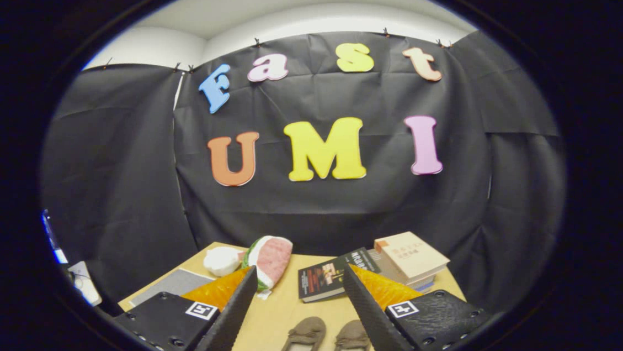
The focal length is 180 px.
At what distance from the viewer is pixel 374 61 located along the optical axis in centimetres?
75.8

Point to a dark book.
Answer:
[328,276]

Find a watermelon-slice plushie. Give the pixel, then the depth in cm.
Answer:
[271, 259], 54.2 cm

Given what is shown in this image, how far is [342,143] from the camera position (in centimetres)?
80.1

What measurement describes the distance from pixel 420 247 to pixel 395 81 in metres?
0.891

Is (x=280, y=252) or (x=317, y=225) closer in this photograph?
(x=280, y=252)

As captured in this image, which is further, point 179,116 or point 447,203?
point 179,116

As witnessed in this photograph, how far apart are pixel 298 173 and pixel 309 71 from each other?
65.9 cm

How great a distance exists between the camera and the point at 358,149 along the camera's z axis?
78.6cm

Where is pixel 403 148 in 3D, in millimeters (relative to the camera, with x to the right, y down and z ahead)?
(424, -146, 736)

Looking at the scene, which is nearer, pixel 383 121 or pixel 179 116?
pixel 383 121

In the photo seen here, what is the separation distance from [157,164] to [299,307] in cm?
117.3

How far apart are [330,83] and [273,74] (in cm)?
34.6

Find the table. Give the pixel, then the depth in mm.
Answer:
(278, 317), 345 mm

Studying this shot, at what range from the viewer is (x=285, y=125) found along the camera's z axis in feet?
2.801

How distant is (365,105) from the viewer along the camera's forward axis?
2.549 feet

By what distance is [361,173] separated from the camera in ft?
2.574

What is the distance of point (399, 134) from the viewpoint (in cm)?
74.3

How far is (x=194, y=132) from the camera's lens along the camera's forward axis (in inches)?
38.06

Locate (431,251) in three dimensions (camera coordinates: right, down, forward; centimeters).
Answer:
(38.9, 26.6, 42.2)
